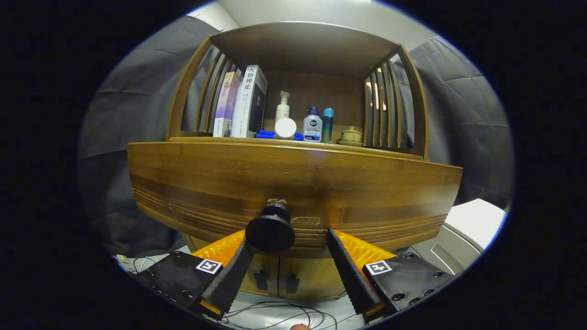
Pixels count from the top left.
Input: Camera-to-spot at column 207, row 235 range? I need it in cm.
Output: 14.4 cm
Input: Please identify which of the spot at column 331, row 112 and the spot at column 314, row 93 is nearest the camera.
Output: the spot at column 331, row 112
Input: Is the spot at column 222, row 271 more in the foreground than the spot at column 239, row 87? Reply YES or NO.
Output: YES
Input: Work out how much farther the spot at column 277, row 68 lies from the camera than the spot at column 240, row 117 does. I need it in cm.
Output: 14.0 cm
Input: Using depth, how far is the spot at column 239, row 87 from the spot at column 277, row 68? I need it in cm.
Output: 26.5 cm
